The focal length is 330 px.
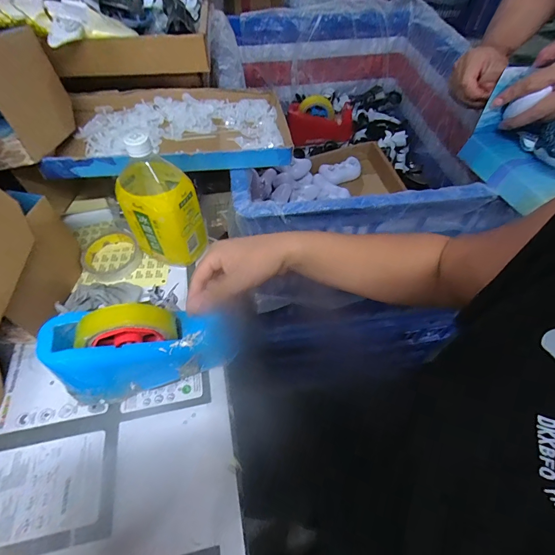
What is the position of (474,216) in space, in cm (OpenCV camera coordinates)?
(33.0, -10.3, 54.6)

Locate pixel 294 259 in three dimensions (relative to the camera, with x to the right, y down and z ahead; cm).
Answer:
(1.9, -2.0, 37.1)

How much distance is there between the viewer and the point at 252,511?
0.536 m

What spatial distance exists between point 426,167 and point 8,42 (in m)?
0.965

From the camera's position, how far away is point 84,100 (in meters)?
0.567

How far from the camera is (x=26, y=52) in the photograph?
46.3 centimetres

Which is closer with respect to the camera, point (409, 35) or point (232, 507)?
point (232, 507)

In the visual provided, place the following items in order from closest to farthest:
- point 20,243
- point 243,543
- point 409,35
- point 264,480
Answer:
point 243,543 → point 20,243 → point 264,480 → point 409,35

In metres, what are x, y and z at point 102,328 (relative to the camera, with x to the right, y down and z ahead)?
(-0.183, 0.053, 0.341)

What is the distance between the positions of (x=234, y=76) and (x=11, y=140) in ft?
1.556

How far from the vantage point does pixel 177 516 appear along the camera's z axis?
1.105 ft

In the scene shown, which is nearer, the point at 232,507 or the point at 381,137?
the point at 232,507

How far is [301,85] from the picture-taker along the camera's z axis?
1070 mm

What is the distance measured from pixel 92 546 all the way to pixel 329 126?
1052 mm

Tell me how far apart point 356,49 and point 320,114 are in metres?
0.271

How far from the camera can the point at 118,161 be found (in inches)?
18.55

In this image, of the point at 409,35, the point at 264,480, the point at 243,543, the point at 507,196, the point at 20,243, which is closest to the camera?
the point at 243,543

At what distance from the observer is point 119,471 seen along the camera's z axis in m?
0.357

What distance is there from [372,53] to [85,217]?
3.302 ft

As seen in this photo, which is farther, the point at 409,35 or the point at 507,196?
the point at 409,35

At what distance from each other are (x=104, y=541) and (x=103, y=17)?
71.3 centimetres

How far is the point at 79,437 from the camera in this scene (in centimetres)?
37.5

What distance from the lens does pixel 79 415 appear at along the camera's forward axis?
38.7 cm
